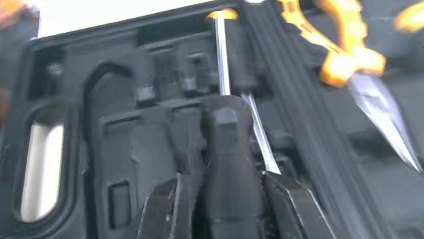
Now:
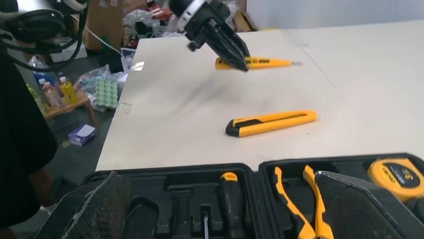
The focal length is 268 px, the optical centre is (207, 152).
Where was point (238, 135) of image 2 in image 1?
out of view
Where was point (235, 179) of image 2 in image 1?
[233, 17]
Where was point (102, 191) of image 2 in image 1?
on the gripper
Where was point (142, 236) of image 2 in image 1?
[120, 109]
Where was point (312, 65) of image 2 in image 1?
out of view
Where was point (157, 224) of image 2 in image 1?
[136, 90]
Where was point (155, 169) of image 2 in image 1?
[119, 22]
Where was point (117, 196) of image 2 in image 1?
on the gripper
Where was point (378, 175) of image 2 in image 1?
out of view
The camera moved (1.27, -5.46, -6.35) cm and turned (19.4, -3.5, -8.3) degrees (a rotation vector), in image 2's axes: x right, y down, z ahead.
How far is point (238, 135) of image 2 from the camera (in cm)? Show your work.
Same point in image 1: out of view, so can't triangulate
Depth by eye ≈ 38.0 cm
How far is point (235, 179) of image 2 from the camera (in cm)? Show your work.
Same point in image 1: (233, 17)
Lens distortion: small
Without the rotation = (233, 17) rotated by (-19.4, 3.5, 8.3) degrees = (258, 122)
Shift in y = 122 − 179 = -57 px
Pixels from centre = 122 − 152 = -30 px
Depth = (focal length × move down − pixels from centre × move ahead) / shift = (268 × (-5.46) − (-30) × (-6.35)) / (-57) = (-1463.28 − 190.5) / (-57) = -1653.78 / (-57) = 29.0 cm
